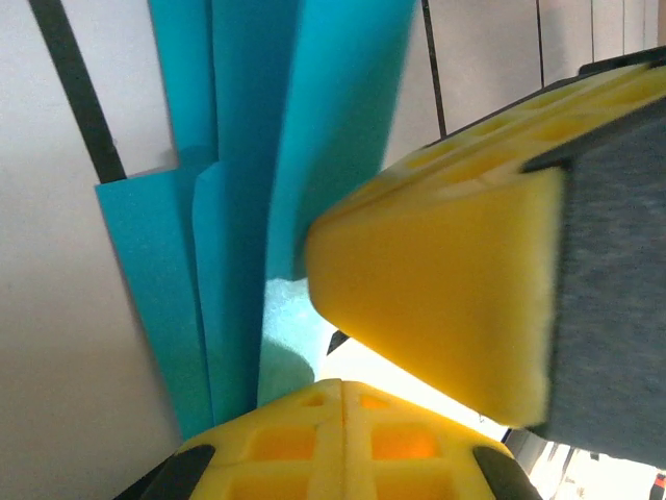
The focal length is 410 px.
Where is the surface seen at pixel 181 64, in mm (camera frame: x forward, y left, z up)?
(67, 25, 31)

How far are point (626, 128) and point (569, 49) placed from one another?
226 millimetres

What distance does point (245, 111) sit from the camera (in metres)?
0.07

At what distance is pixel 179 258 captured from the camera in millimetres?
67

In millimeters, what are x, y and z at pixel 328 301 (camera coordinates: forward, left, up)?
(69, 0, -8)

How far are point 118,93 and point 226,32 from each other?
0.02 metres

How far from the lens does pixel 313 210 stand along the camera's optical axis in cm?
7.6

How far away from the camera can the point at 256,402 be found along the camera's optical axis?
3.11 inches

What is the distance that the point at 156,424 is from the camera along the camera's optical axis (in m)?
0.07

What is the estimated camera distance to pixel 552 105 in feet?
0.22

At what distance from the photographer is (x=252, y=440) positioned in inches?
2.65

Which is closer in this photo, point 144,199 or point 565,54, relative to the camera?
point 144,199

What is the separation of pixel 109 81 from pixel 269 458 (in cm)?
6.5

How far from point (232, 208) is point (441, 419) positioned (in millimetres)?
52

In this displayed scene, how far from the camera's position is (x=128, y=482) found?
0.07 metres

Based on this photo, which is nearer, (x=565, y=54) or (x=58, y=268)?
(x=58, y=268)
